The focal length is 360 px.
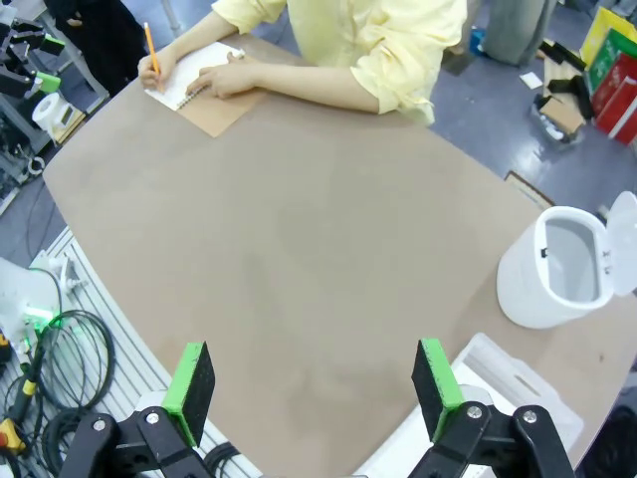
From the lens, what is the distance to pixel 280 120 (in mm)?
642

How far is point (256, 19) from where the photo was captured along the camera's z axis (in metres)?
0.76

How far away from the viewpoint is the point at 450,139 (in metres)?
1.64

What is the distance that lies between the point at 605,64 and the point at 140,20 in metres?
3.55

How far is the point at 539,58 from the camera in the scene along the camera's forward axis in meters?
1.83

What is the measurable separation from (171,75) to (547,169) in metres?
1.70

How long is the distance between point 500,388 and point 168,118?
778mm

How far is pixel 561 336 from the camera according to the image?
457 millimetres

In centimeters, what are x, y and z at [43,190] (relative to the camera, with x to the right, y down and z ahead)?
(-175.1, -36.7, 180.5)

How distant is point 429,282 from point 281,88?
0.43 m

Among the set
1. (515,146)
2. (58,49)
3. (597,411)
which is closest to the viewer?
(58,49)

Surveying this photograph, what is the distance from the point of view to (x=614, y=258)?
0.35 metres

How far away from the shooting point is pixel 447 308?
1.620 ft

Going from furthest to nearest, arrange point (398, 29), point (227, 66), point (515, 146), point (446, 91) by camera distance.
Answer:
1. point (446, 91)
2. point (515, 146)
3. point (227, 66)
4. point (398, 29)

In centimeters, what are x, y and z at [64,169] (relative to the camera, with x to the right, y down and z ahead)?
(-58.1, -18.0, 66.9)

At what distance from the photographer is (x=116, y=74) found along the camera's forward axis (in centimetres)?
157.0

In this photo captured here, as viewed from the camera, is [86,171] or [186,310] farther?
[86,171]

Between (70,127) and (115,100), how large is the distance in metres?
1.18

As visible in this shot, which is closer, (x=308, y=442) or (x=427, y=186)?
(x=308, y=442)

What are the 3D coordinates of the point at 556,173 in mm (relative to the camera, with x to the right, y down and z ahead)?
(1207, -378, 1528)

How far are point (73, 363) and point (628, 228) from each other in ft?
3.37

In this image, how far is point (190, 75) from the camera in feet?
2.37
